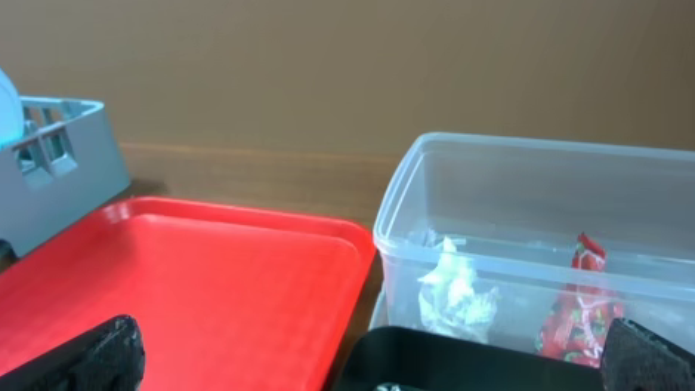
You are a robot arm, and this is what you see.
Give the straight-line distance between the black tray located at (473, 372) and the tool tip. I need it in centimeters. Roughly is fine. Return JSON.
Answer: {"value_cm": 22}
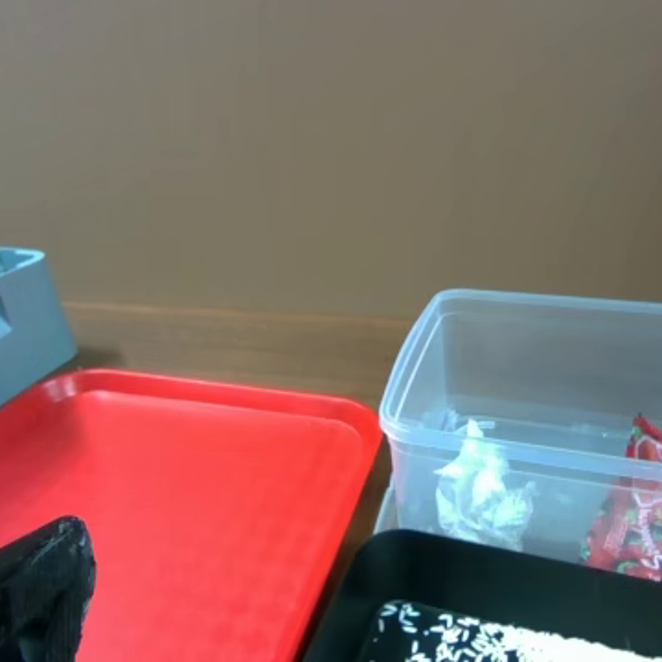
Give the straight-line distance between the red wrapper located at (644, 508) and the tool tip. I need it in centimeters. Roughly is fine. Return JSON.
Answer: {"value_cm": 20}
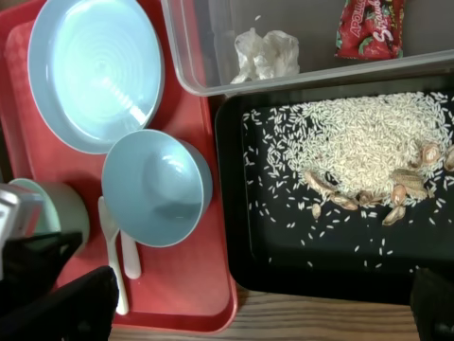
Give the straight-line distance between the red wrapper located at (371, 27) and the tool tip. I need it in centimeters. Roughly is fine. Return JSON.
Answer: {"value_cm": 24}
